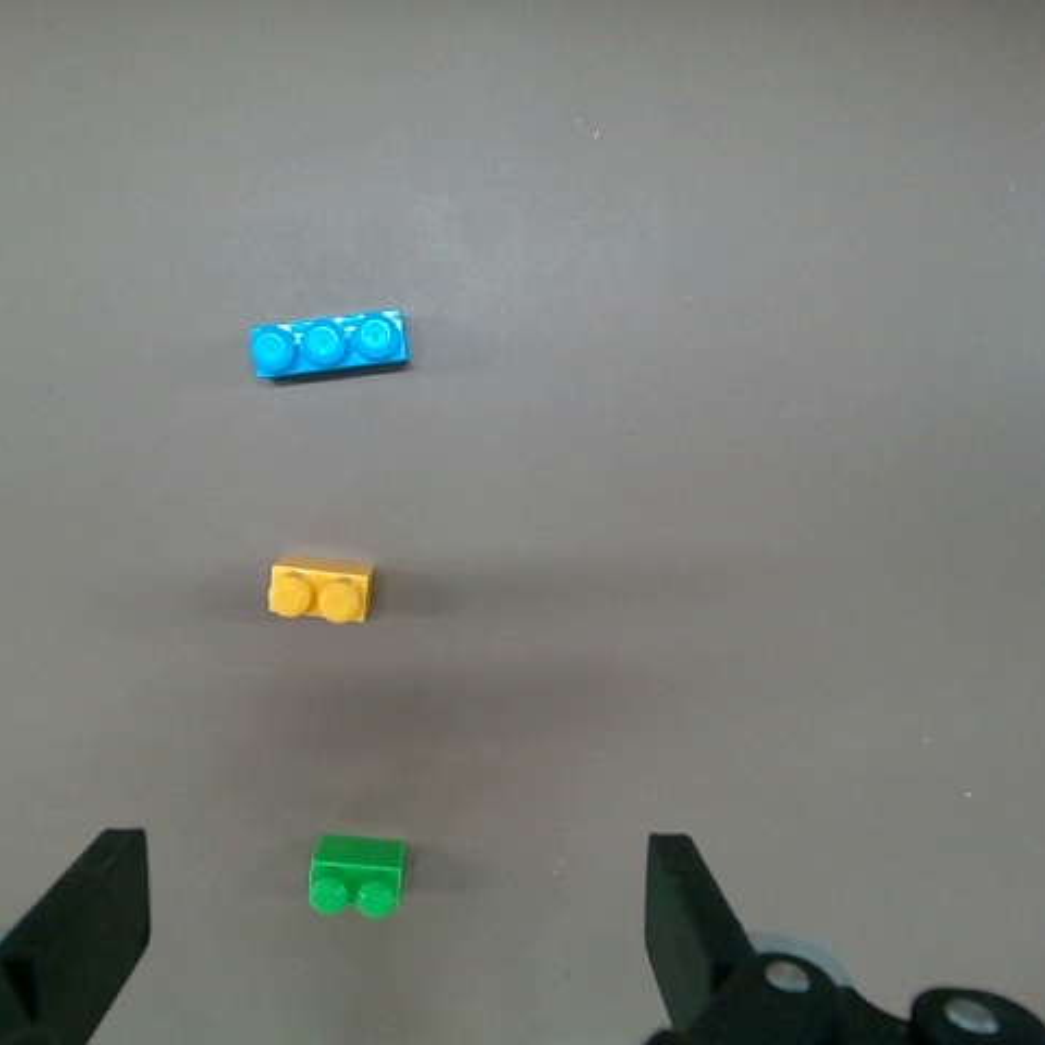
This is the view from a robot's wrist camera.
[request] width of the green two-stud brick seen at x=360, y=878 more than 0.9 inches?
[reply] Yes.
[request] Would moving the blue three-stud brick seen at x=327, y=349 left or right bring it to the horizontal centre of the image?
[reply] Right.
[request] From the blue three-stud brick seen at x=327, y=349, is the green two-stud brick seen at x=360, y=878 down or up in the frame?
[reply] Down.
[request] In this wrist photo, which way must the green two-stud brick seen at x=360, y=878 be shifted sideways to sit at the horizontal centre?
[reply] Right.
